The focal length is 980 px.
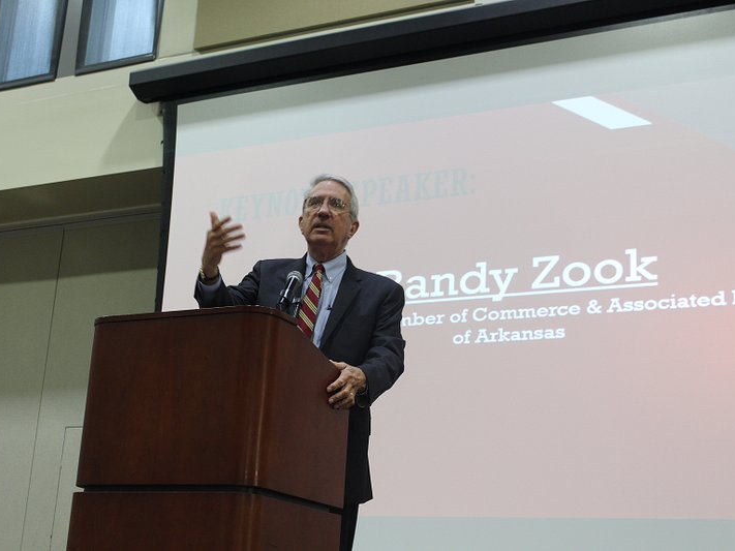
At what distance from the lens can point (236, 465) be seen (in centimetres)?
166

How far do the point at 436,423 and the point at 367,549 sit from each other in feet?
1.63

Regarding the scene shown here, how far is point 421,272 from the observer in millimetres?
3725

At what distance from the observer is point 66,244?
5648mm

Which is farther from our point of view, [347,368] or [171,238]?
[171,238]

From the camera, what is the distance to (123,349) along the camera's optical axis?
1831mm

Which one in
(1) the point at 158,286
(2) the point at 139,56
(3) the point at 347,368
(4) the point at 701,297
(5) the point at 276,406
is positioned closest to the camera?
(5) the point at 276,406

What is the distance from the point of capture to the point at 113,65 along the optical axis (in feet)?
16.4

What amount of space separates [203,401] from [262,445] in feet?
0.44

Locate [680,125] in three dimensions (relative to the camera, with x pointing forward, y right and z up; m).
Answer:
(3.50, 1.11, 0.53)

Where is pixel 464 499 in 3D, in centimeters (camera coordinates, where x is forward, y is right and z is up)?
(335, 33, -76)

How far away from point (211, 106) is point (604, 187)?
1867 mm

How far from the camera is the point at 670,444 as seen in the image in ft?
10.4

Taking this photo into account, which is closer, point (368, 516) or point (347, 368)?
point (347, 368)

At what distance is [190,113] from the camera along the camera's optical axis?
451 cm

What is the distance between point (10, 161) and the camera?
201 inches

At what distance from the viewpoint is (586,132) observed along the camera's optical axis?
3643 mm

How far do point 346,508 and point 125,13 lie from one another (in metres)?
3.55

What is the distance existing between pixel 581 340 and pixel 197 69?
217cm

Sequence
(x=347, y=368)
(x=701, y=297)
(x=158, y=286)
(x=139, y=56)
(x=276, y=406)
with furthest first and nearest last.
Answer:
(x=139, y=56) → (x=158, y=286) → (x=701, y=297) → (x=347, y=368) → (x=276, y=406)

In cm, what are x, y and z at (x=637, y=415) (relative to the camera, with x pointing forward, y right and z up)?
(323, 88, -46)

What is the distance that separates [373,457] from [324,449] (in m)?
1.61

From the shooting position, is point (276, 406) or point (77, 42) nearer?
point (276, 406)
